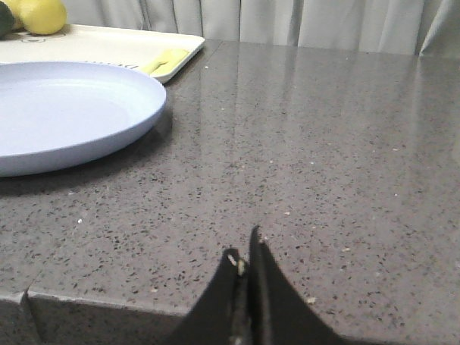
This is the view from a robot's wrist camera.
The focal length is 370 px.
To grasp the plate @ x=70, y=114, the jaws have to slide left.
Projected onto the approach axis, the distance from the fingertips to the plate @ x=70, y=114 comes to 0.26 m.
